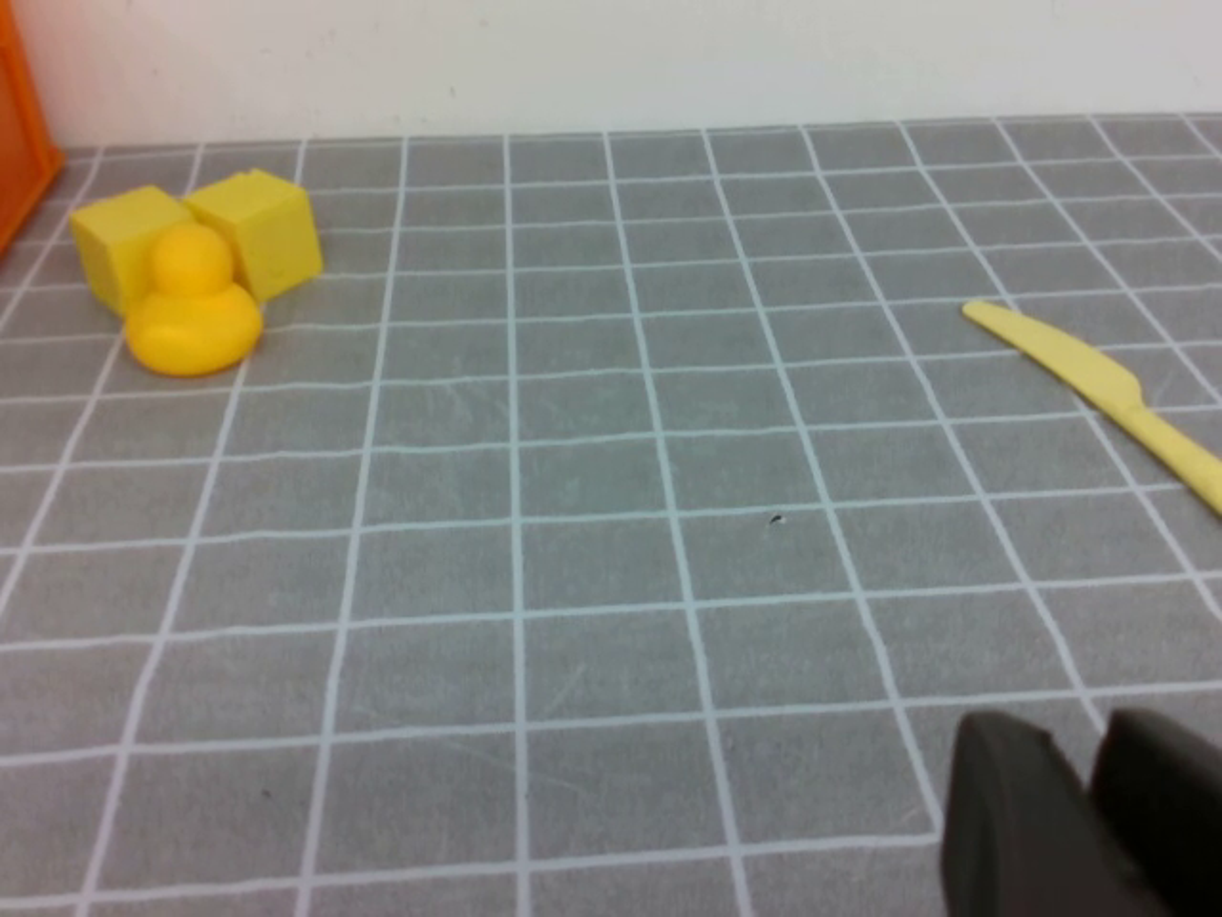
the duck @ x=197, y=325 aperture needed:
0.043 m.
